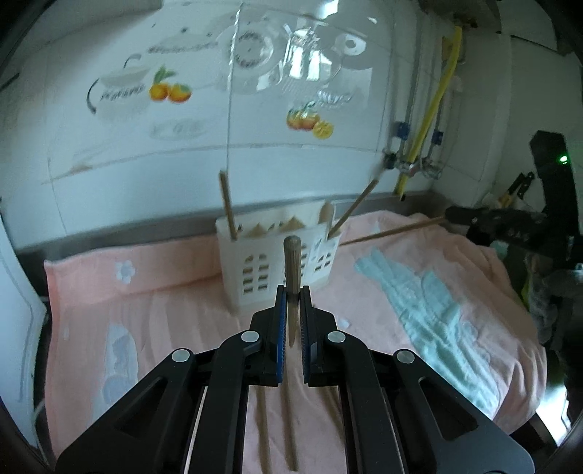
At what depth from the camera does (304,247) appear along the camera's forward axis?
12.39 inches

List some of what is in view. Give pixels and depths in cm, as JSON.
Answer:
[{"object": "wooden chopstick", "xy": [292, 261], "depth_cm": 10.9}, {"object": "white holder", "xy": [255, 266], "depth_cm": 29.1}, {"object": "pink towel", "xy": [175, 314], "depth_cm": 30.7}]

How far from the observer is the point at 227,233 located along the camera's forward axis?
0.883ft

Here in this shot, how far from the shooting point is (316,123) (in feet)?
1.219

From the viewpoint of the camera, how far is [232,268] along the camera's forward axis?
0.278 metres

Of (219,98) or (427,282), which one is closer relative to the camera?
(219,98)

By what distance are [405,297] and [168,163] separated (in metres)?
0.488

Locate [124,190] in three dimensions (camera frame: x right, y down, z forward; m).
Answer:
(-0.272, -0.074, 0.279)

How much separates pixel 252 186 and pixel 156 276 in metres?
0.234

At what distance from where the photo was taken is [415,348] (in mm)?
295

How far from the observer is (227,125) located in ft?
1.013

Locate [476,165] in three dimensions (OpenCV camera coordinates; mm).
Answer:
(546, -211, 482)

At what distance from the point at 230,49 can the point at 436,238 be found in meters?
0.660

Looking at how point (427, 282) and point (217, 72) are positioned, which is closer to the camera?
point (217, 72)

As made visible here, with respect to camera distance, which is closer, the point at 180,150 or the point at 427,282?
the point at 180,150

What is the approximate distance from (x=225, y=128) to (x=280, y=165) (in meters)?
0.120

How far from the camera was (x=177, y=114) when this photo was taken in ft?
0.863

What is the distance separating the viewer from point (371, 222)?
0.533 meters
